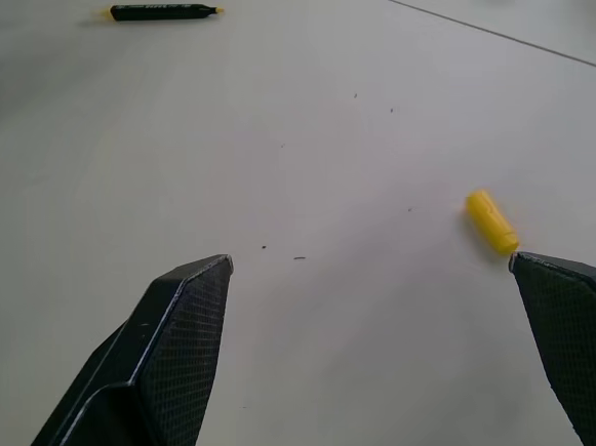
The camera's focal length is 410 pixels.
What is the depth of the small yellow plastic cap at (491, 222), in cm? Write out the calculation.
True size ≈ 1.2 cm
Endpoints: (480, 230), (502, 215)
Size in the image = √((502 - 480)² + (230 - 215)²) = 27 px
Depth = focal length · true size / size in the image = 410 · 1.2 / 27 = 18.2 cm
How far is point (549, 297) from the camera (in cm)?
8.5
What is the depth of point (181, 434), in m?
0.07
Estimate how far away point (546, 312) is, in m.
0.09
